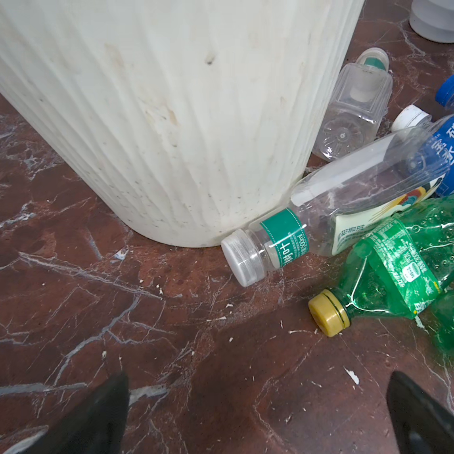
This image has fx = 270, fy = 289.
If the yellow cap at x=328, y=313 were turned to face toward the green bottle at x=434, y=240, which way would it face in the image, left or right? Right
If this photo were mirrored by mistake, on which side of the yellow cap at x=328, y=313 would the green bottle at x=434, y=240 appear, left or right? Left
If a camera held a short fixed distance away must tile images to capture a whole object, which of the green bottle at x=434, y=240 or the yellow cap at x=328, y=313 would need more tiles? The green bottle
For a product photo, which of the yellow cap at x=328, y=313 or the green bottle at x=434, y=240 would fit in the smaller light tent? The yellow cap
